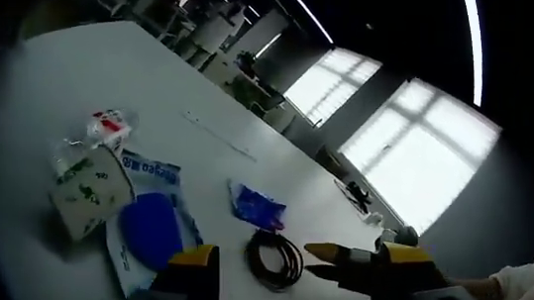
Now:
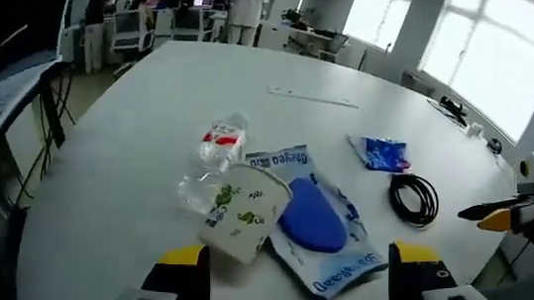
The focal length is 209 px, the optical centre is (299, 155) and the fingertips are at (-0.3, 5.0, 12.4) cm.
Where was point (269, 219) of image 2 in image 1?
[104, 204]
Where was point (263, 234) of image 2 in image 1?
[95, 216]
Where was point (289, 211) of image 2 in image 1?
[134, 216]
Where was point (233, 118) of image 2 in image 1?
[130, 113]
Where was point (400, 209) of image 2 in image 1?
[256, 264]
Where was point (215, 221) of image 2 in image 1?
[62, 181]
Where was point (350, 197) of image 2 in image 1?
[203, 233]
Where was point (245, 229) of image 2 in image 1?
[80, 201]
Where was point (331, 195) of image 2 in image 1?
[184, 222]
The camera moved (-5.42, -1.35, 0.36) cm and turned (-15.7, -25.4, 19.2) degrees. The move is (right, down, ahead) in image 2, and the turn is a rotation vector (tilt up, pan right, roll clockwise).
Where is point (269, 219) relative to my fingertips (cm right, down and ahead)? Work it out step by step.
Match in image 1: (104, 204)
Lens distortion: too large to triangulate
Depth by eye ≈ 17.5 cm
Right of the camera ≈ -2.6 cm
Down from the camera ≈ 5.6 cm
From the fingertips = (right, down, depth) - fingertips = (-2.6, 5.6, 17.5) - (-0.3, 5.0, 12.4) = (-2.3, 0.6, 5.1) cm
Between the fingers? no
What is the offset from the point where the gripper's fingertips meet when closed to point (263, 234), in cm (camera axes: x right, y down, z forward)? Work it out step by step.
Match in image 1: (95, 216)
Lens distortion: too large to triangulate
Depth by eye ≈ 17.0 cm
Right of the camera ≈ -3.1 cm
Down from the camera ≈ 6.9 cm
From the fingertips = (right, down, depth) - fingertips = (-3.1, 6.9, 17.0) - (-0.3, 5.0, 12.4) = (-2.8, 1.9, 4.6) cm
Between the fingers? no
